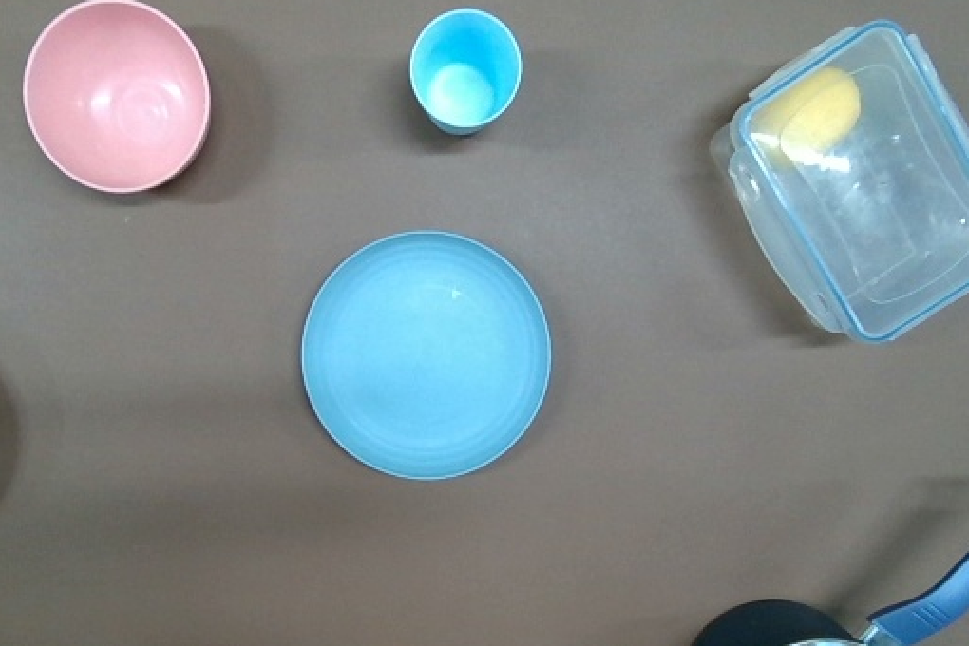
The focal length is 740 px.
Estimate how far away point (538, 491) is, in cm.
62.9
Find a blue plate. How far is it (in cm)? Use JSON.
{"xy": [426, 344], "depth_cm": 60.9}
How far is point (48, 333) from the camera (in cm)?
61.1
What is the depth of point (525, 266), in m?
0.600
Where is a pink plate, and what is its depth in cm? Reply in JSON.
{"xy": [116, 105], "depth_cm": 57.2}
